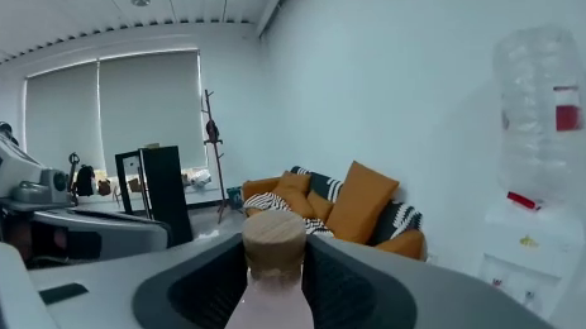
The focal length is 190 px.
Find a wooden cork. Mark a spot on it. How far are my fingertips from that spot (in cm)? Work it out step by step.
Where the fingertips would meet: at (268, 232), depth ≈ 10.7 cm
Wooden cork: at (274, 242), depth ≈ 6.9 cm
Forward = object depth - fingertip depth = 6.9 - 10.7 = -3.8 cm
Right of the fingertips ≈ 0.5 cm
Down from the fingertips ≈ -1.4 cm
Total distance = √(forward² + right² + down²) = √((-3.8)² + 0.5² + (-1.4)²) = 4.1 cm
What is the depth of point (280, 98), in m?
2.497
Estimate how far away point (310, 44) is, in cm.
167.7
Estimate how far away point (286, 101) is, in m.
2.318
